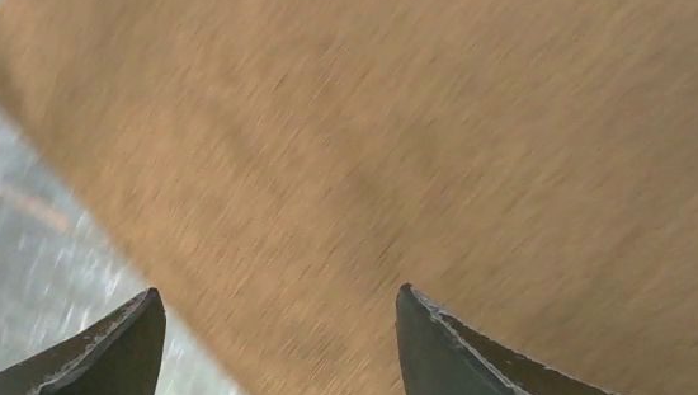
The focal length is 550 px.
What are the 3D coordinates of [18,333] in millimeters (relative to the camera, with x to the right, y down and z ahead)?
(-210, 86, 321)

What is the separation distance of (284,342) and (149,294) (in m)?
0.124

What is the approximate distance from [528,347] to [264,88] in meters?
0.171

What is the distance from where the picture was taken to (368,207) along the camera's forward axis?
245 mm

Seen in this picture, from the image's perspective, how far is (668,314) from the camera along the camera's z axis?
196mm

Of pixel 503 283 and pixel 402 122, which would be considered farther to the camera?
pixel 402 122

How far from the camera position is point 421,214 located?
0.236 m

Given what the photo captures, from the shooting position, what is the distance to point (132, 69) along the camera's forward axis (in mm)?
320

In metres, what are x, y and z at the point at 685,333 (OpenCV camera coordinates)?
(0.112, 0.046, 0.193)

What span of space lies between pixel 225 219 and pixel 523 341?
0.489ft

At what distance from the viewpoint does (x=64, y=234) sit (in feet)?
1.050

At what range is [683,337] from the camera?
193 millimetres

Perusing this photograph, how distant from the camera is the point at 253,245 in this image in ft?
0.868

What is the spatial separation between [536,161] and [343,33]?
0.108 m

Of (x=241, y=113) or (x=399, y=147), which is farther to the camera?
(x=241, y=113)

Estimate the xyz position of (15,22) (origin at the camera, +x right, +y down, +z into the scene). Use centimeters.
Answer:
(-23.9, -12.7, 37.8)

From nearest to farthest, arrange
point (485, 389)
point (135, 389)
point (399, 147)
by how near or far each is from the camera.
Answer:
point (485, 389)
point (135, 389)
point (399, 147)

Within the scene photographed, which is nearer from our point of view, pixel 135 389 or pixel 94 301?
pixel 135 389

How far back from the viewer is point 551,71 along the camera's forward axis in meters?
0.227

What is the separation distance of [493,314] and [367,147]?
0.089m

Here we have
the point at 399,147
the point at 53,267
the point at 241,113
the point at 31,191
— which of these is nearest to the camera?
the point at 399,147

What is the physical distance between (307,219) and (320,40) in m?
0.088

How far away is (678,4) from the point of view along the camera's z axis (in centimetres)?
21.5
